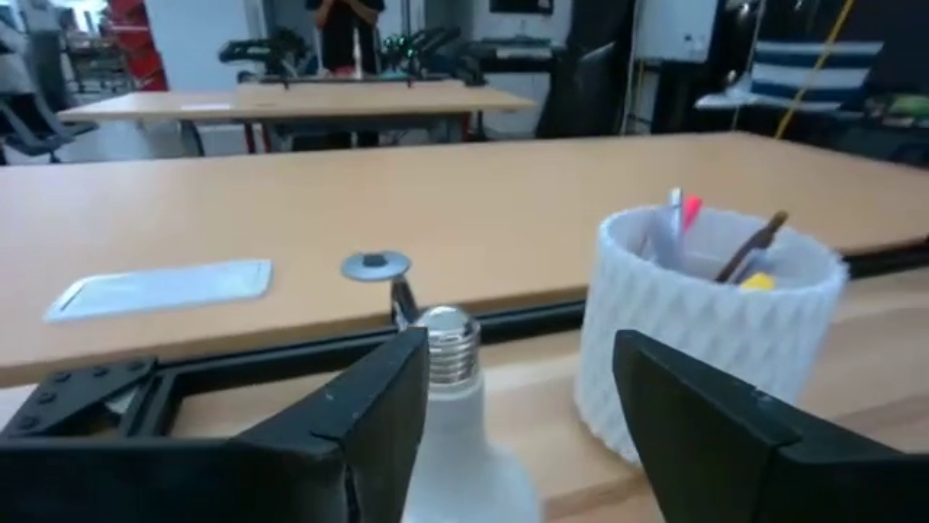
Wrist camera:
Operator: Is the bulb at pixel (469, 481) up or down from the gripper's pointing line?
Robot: Down.
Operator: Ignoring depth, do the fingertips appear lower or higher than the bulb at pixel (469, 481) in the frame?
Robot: Higher.
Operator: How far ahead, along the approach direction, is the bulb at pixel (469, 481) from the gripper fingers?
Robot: Approximately 50 mm.
